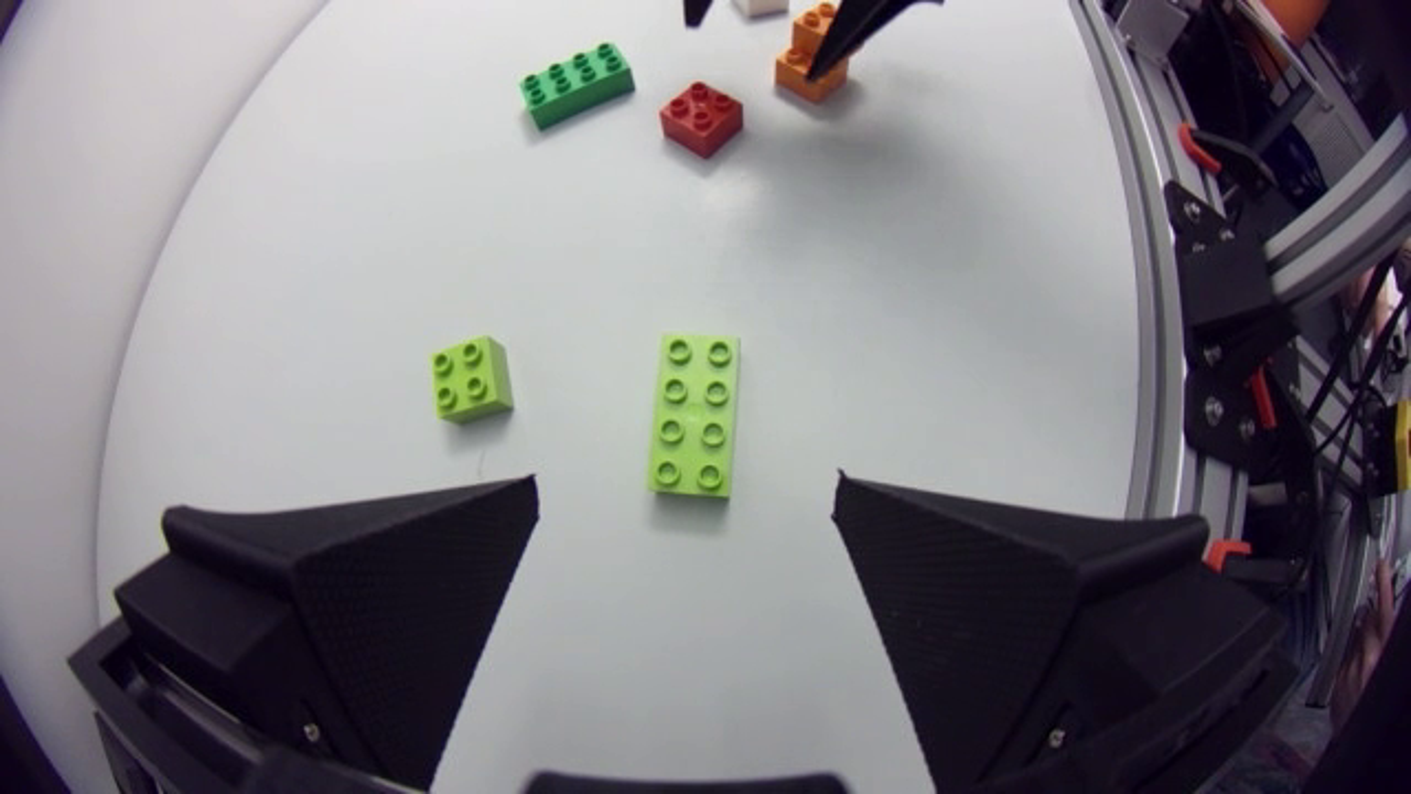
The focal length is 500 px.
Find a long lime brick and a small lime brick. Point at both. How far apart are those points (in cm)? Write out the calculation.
Long lime brick: pixel (699, 413), depth ~ 19.1 cm
Small lime brick: pixel (468, 378), depth ~ 20.4 cm
Offset across the image ~ 10.1 cm
Depth offset = 20.4 - 19.1 = 1.3 cm
Total distance = sqrt(offset across the image**2 + depth offset**2) = sqrt(10.1**2 + 1.3**2) = 10.2 cm
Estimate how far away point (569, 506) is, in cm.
20.6
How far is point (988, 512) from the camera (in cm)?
6.6
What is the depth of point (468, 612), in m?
0.077
